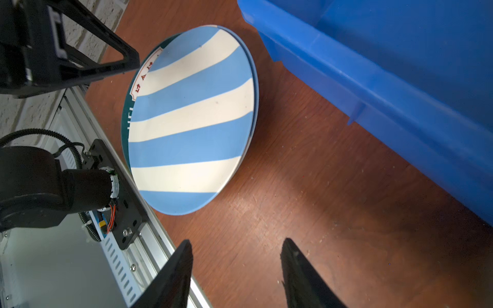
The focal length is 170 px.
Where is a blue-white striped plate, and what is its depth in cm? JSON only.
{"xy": [194, 114], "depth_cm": 19.6}
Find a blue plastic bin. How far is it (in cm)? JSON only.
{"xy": [398, 60], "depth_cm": 14.7}
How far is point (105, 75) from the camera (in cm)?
14.6
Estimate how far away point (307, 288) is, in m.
0.063
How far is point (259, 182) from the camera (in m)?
0.195
